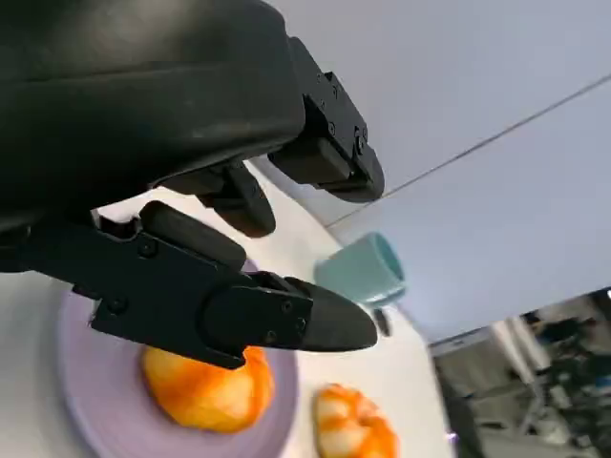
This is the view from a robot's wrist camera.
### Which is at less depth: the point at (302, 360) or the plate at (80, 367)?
plate at (80, 367)

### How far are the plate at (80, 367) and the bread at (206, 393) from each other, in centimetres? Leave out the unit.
6.9

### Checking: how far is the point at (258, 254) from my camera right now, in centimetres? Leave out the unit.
41.1

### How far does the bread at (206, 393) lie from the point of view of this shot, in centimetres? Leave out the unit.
22.2

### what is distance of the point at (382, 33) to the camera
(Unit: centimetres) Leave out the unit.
40.6

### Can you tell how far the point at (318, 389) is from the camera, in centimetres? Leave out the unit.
37.9

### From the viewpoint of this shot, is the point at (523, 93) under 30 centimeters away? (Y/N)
N.

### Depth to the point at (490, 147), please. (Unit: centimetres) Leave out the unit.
49.1

